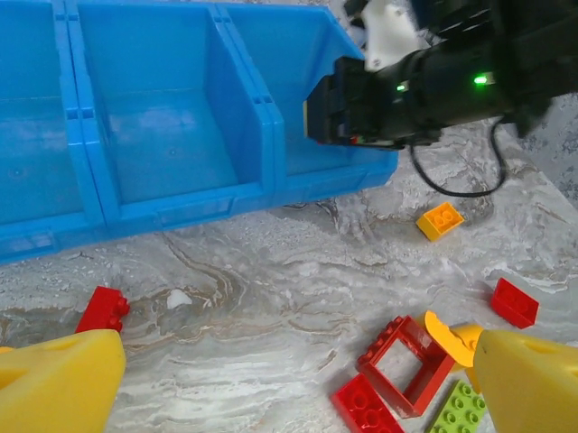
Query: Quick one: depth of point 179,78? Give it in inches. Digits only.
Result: 17.7
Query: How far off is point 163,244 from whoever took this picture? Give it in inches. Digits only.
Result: 13.8
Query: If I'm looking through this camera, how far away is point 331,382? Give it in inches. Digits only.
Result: 12.4
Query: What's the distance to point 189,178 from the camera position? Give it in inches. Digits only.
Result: 15.6
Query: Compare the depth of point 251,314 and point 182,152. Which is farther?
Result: point 182,152
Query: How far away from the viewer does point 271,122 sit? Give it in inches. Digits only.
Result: 12.5
